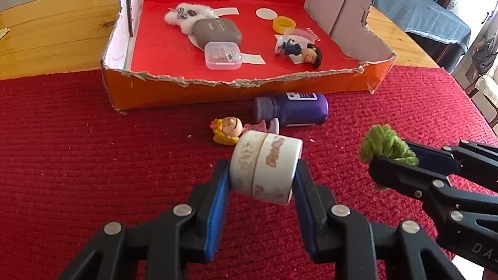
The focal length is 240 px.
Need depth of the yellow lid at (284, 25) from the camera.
Roughly 0.312 meters
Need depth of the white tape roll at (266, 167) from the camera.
Roughly 0.104 meters
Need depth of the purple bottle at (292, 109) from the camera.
Roughly 0.181 meters
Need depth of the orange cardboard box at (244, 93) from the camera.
Roughly 0.183 meters
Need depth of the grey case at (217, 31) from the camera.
Roughly 0.236 meters
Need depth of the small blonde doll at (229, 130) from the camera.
Roughly 0.164 meters
